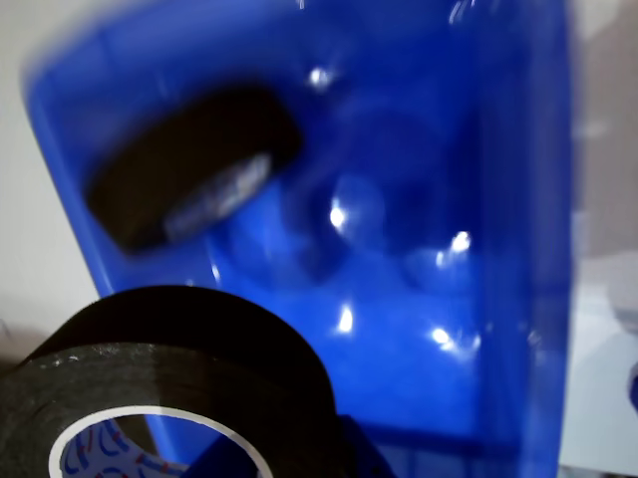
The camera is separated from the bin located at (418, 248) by 163 millimeters.
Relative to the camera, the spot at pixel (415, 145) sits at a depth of 148 millimeters.
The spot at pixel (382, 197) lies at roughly 160 millimeters from the camera.
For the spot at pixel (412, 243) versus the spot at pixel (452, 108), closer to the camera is the spot at pixel (452, 108).
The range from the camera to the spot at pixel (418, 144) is 147 millimeters.
